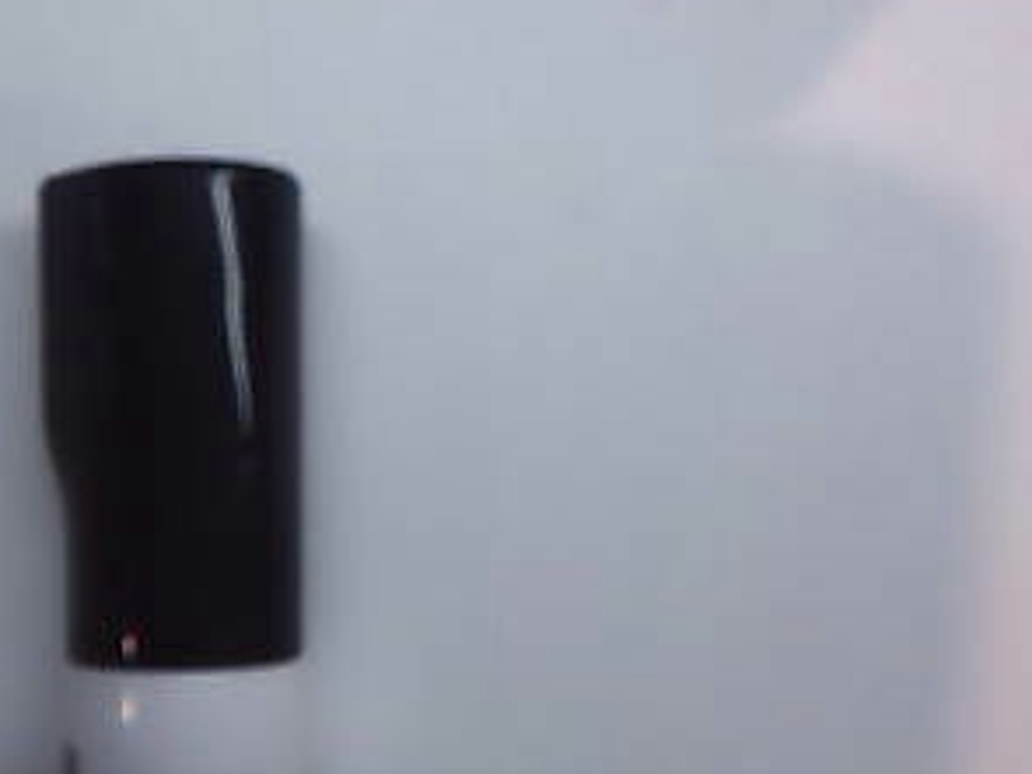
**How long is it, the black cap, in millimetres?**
30

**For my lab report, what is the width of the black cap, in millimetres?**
15

